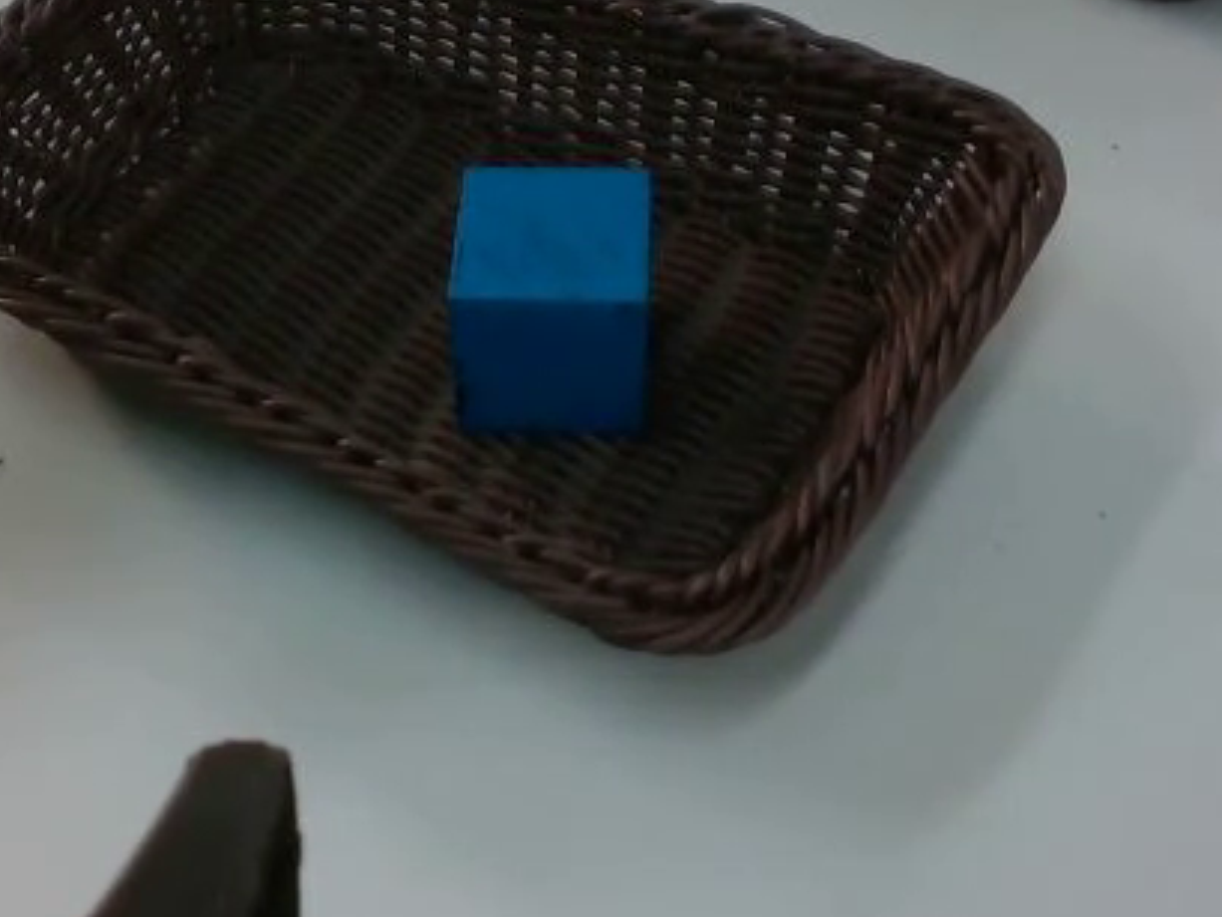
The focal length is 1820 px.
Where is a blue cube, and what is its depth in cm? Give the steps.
Position in the image: (551, 297)
Endpoints: (551, 168), (551, 434)
Apparent span = 434 - 168 = 266 px
Physical span ~ 6.9 cm
Depth = focal length * physical span / apparent span = 1820 * 6.9 / 266 = 47.2 cm
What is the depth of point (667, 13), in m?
0.513
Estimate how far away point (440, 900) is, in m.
0.410
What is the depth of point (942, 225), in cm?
47.6
